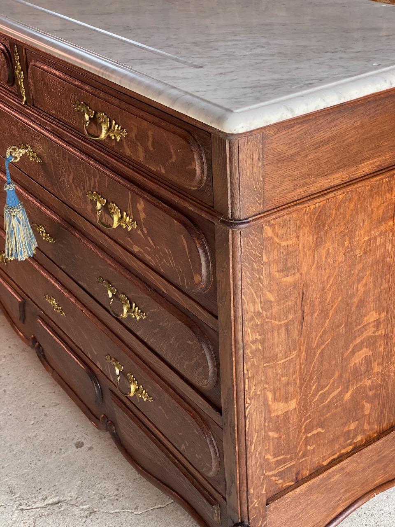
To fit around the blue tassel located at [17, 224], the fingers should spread 0.05 m.
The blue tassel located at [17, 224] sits 1.95 m from the camera.
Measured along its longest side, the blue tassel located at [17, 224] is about 0.22 m.
